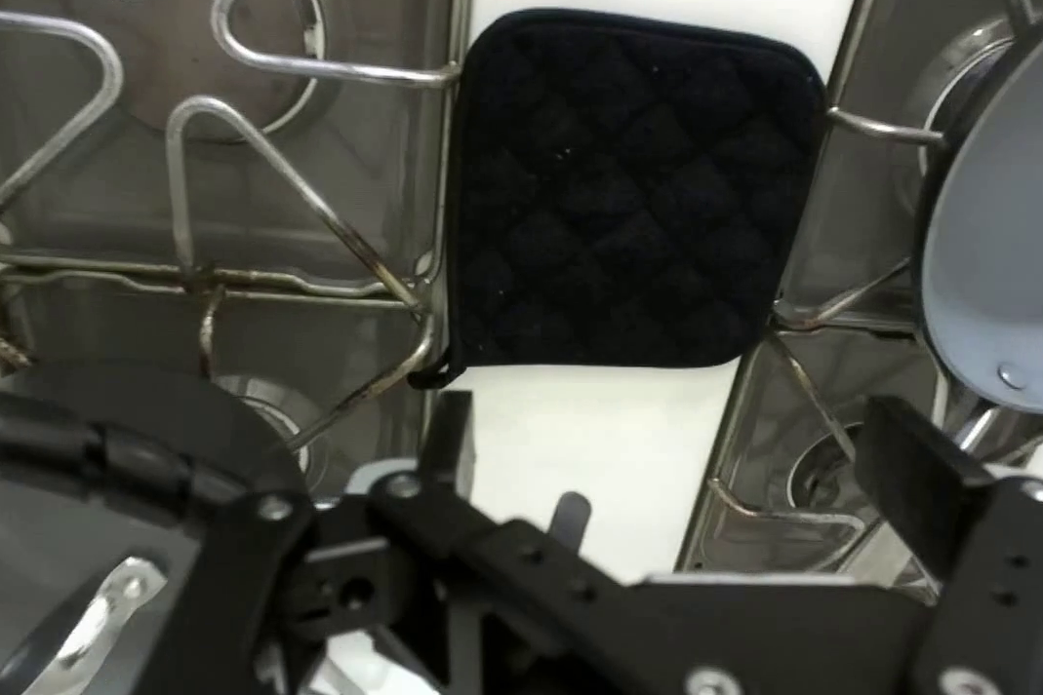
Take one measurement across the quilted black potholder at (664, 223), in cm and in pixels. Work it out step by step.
True span ≈ 16.9 cm
Opposite edges: (448, 188), (790, 244)
Span in pixels = √((790 − 448)² + (244 − 188)²) = 347 px
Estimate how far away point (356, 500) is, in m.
0.119
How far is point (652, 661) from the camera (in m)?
0.072
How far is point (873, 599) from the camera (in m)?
0.094
